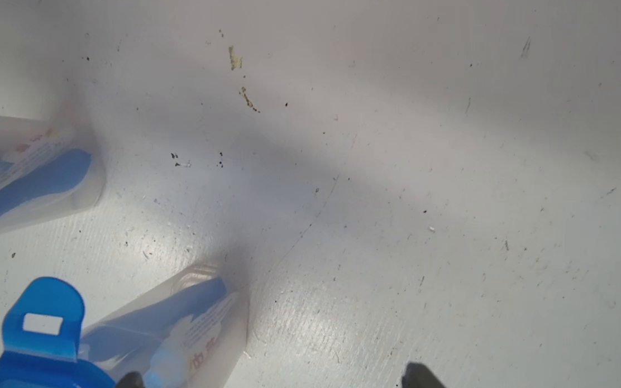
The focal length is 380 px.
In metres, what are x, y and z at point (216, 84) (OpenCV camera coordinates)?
(-0.065, -0.071, 0.251)

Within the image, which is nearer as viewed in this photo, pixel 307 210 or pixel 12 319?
pixel 12 319

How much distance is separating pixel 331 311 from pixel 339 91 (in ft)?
0.44

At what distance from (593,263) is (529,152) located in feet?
0.22

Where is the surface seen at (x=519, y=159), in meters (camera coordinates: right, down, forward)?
(0.116, -0.019, 0.235)

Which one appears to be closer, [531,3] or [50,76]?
[531,3]

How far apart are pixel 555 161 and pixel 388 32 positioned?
114mm

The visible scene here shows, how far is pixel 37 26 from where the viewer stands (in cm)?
26.3

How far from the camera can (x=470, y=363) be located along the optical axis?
250 mm

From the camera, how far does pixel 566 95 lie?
0.23m

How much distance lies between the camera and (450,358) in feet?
0.82

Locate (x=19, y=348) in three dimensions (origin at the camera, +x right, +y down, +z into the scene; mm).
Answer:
(-112, 56, 131)

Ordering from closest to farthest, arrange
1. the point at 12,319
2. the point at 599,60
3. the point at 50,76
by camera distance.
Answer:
1. the point at 12,319
2. the point at 599,60
3. the point at 50,76

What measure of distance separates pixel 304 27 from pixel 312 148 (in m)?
0.07

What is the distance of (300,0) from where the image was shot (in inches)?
9.41

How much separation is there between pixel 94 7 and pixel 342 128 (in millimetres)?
204

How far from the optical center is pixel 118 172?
26.6cm

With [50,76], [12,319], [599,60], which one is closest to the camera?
[12,319]

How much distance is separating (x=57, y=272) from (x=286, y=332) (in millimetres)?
193

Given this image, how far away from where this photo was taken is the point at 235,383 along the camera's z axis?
27.1 centimetres

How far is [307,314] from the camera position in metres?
0.26

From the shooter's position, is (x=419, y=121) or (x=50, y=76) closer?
(x=419, y=121)

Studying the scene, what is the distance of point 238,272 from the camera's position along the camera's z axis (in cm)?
26.2
